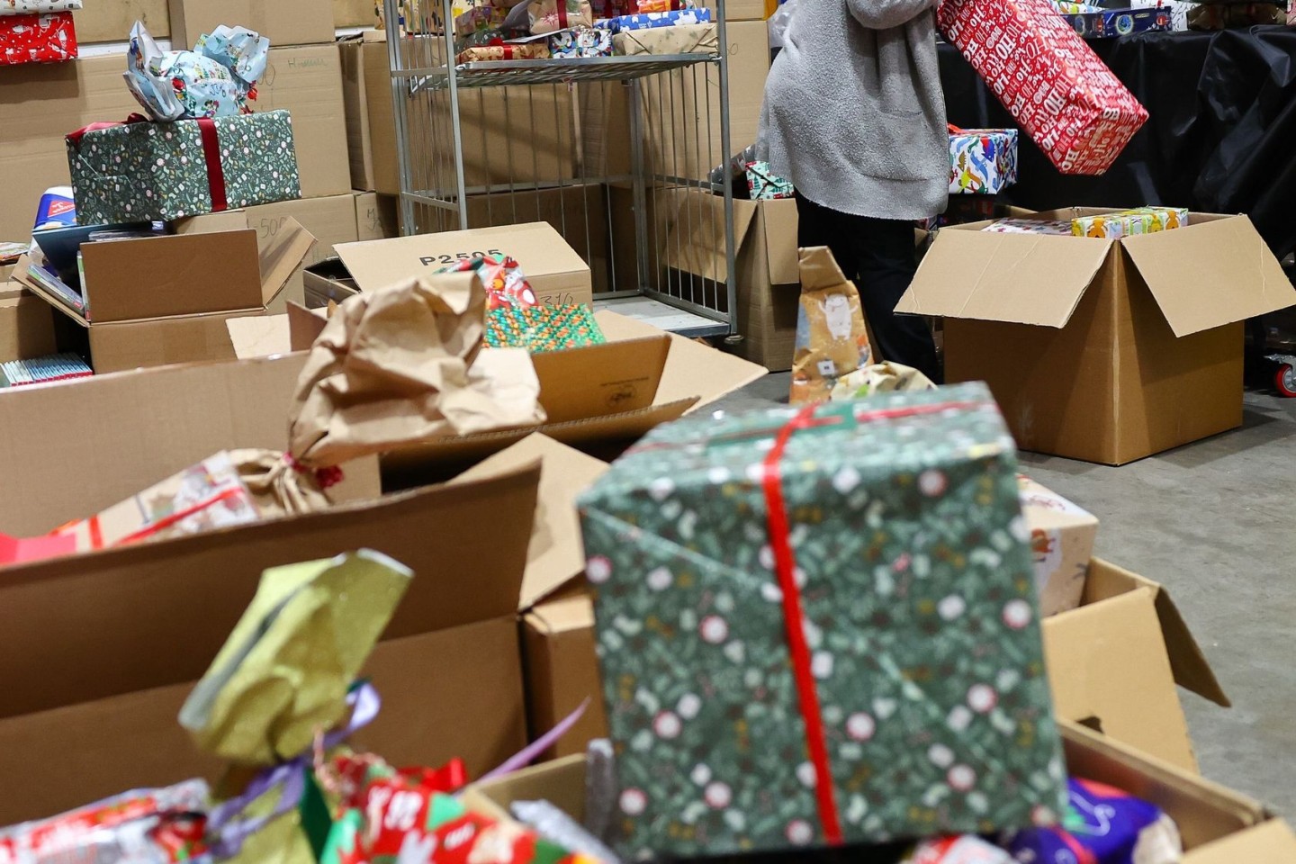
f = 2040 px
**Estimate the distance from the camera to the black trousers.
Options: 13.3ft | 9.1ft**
13.3ft

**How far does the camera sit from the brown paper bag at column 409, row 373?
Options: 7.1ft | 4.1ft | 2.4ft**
7.1ft

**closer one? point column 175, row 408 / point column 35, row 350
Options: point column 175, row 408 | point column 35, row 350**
point column 175, row 408

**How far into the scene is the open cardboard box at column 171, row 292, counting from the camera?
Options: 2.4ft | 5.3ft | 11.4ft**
11.4ft

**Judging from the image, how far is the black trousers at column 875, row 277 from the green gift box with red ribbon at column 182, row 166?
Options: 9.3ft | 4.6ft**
4.6ft

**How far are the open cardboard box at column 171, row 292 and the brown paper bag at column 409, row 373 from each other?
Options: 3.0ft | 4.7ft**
4.7ft

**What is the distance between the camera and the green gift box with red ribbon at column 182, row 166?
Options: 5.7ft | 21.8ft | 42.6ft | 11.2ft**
11.2ft

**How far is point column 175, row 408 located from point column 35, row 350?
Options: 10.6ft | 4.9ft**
4.9ft

